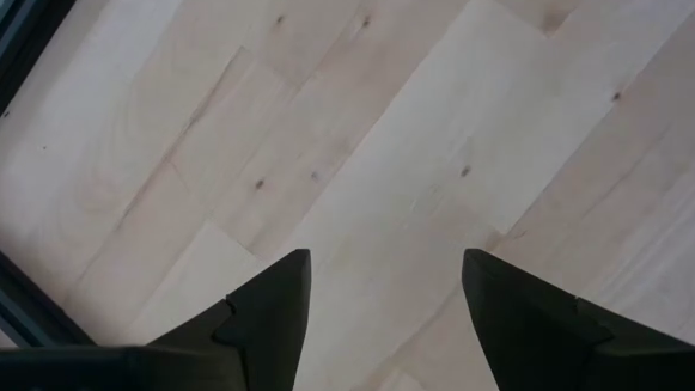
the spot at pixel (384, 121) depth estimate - 22 cm.
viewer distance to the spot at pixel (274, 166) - 23 cm.
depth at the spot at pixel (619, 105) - 20 cm.
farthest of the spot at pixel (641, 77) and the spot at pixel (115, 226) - The spot at pixel (115, 226).
